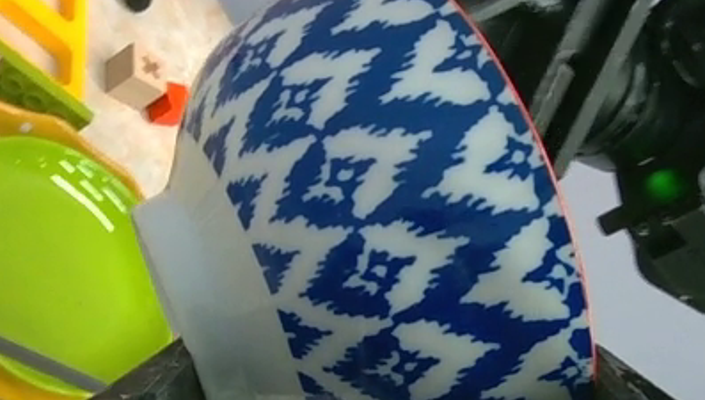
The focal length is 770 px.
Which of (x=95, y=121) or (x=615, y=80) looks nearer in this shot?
(x=615, y=80)

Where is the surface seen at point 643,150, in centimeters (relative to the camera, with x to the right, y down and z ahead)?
(12.1, -2.0, 31.4)

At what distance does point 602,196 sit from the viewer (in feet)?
2.511

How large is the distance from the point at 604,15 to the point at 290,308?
16.1 cm

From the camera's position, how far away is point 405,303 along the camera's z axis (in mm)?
113

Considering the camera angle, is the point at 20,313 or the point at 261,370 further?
the point at 20,313

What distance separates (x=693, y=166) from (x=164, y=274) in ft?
0.820

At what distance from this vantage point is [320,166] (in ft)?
0.384

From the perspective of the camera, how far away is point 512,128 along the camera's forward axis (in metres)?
0.111

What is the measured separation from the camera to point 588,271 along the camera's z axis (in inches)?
31.59

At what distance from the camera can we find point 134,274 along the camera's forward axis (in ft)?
1.547

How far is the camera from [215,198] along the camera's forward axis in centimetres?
12.9

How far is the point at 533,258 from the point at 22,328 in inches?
13.69

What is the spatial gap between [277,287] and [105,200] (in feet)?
1.245

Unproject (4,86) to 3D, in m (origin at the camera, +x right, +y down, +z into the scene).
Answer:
(-0.208, -0.067, 0.476)

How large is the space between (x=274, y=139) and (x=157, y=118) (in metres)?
0.493

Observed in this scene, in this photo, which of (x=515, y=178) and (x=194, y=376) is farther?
(x=194, y=376)

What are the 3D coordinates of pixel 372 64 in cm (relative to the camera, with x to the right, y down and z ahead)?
(0.3, -2.0, 11.9)

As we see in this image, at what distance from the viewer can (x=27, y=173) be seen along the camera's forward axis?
43.7 centimetres

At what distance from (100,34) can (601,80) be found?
0.447m

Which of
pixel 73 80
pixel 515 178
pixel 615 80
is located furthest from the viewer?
pixel 73 80

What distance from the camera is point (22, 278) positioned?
408mm

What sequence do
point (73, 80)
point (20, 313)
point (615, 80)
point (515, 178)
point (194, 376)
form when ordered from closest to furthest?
point (515, 178) → point (194, 376) → point (615, 80) → point (20, 313) → point (73, 80)
